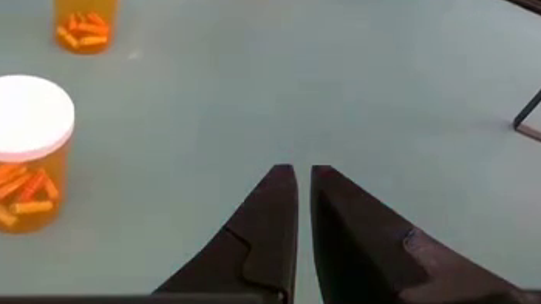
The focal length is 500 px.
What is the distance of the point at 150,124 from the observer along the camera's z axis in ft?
1.033

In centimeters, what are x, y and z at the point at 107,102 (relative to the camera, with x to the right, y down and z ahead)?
(-10.3, -3.1, 31.6)

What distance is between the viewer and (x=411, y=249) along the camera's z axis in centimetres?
7.0

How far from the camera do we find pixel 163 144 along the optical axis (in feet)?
1.006

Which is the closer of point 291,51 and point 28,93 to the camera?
point 28,93

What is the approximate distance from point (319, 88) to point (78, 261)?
0.215 m

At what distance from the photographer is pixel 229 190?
0.983ft

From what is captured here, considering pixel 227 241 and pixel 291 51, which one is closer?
pixel 227 241

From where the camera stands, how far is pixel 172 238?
26.9 cm

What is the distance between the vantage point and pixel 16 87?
21.9 centimetres

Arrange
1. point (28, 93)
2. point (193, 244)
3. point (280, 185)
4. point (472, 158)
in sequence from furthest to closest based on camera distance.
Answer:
point (472, 158), point (193, 244), point (28, 93), point (280, 185)

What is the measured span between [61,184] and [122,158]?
0.175 feet

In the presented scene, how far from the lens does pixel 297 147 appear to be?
13.32 inches

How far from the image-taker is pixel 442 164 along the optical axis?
0.369 metres

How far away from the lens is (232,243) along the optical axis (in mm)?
71

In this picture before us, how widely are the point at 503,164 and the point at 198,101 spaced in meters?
0.237

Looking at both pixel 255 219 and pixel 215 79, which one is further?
pixel 215 79

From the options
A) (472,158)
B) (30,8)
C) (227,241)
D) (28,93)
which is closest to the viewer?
(227,241)

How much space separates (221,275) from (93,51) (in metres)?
0.310

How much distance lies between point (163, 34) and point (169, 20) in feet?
0.064

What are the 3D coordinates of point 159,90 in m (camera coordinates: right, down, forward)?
(-0.074, -0.042, 0.335)

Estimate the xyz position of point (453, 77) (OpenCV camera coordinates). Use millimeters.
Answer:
(165, -67, 450)

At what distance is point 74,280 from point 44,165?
0.059 meters
